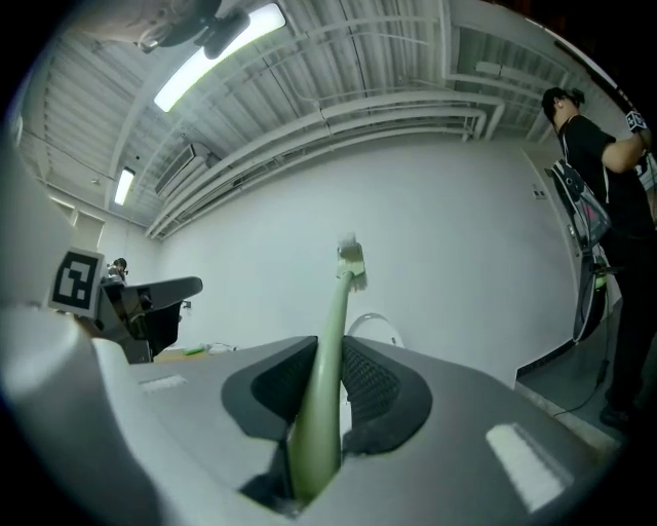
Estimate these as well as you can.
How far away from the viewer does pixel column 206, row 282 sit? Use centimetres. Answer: Looks like 163.3 centimetres.
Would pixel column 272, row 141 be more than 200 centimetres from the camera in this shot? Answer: No
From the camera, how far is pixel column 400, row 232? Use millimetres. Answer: It's 1060 millimetres away.
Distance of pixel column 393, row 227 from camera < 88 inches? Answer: Yes
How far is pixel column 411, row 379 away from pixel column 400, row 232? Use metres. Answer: They're about 1.139 metres apart.
